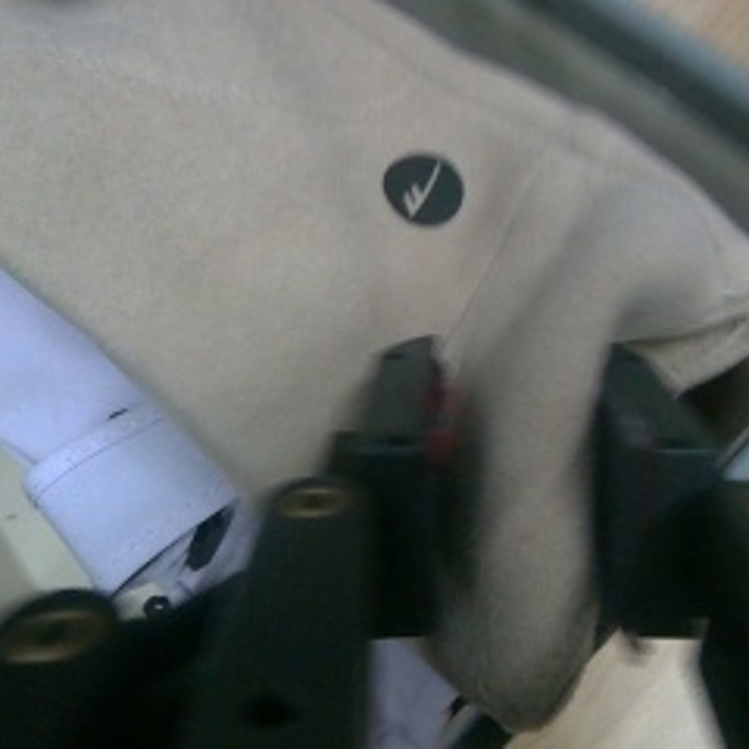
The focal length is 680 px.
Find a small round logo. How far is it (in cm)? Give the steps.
Pixel: (422, 179)
Edges: (397, 160), (450, 213)
Span in the image = sqrt((450 - 397)**2 + (213 - 160)**2) = 75 px
Real span ~ 1.4 cm
Depth = focal length * real span / span in the image = 680 * 1.4 / 75 = 12.7 cm
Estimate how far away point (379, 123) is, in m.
0.120
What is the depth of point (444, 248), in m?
0.116
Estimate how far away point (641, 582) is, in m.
0.078
